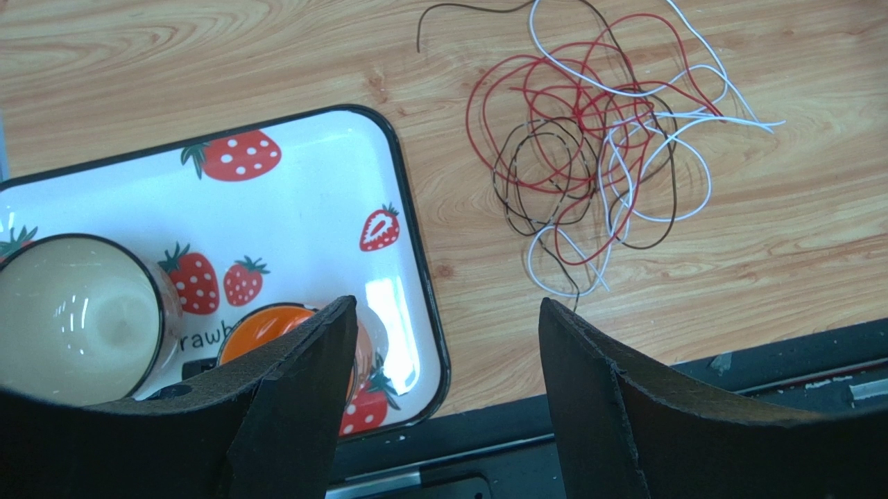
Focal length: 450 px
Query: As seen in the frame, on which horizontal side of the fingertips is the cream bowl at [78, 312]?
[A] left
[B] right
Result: A
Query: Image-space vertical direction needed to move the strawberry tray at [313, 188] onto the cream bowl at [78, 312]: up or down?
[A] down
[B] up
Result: A
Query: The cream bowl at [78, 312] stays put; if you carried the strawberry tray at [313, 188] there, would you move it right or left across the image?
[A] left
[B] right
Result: A
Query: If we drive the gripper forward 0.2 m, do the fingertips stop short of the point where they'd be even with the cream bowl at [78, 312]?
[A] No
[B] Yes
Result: A
